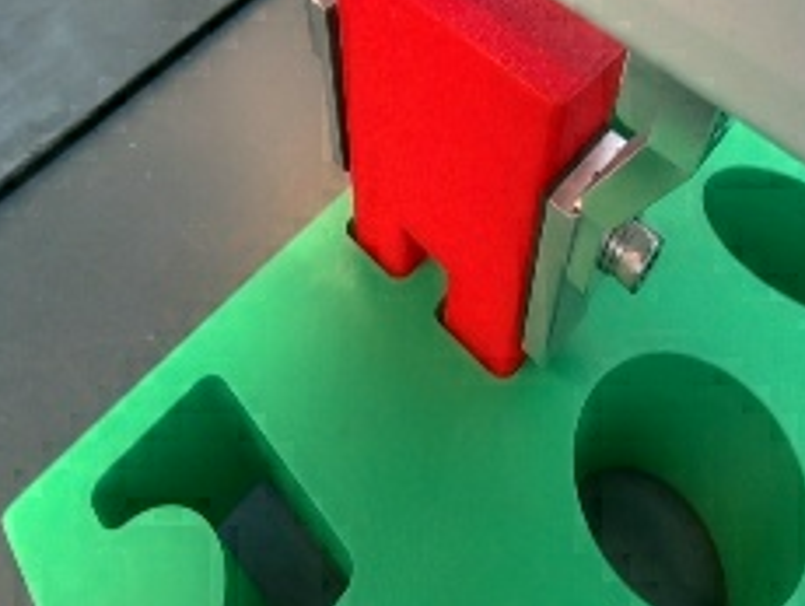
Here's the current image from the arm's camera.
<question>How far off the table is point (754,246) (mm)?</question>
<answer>20</answer>
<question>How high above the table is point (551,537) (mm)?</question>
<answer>48</answer>
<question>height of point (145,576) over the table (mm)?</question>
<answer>51</answer>
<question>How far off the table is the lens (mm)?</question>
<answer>173</answer>
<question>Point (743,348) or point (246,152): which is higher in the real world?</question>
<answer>point (743,348)</answer>
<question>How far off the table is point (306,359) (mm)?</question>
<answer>50</answer>
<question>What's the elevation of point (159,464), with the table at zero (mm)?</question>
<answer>43</answer>
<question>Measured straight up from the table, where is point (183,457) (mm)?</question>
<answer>39</answer>
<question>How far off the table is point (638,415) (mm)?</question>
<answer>24</answer>
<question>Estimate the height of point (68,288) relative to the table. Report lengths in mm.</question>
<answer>0</answer>
